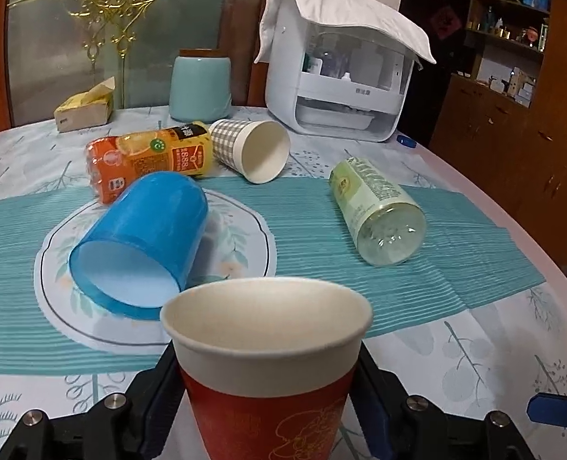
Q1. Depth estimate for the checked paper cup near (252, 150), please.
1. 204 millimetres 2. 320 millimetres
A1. 2

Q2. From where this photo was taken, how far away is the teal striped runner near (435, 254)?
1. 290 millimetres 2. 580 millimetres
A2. 1

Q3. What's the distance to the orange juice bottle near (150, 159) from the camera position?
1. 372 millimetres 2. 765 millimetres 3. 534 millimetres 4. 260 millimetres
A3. 4

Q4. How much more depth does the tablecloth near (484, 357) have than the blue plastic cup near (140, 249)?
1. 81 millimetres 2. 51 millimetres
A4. 2

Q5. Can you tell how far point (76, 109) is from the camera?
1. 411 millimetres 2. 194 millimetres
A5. 1

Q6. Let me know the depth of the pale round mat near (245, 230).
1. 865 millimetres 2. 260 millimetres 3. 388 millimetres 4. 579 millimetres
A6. 2

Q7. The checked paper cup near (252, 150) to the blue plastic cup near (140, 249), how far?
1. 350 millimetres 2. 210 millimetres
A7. 2

